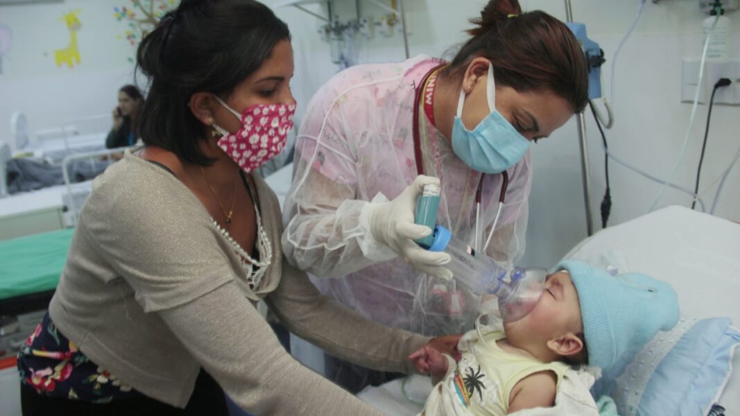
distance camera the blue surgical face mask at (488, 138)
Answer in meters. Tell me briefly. 1.31 m.
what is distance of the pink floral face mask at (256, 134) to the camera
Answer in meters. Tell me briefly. Its depth is about 1.27 m.
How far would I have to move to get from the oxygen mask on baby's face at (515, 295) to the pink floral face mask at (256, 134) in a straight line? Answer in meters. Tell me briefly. 0.47 m or so.
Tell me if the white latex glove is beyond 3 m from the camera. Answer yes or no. no
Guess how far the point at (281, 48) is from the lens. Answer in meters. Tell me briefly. Its depth is about 1.26 m.
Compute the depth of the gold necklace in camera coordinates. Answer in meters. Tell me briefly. It's roughly 1.34 m from the lens.
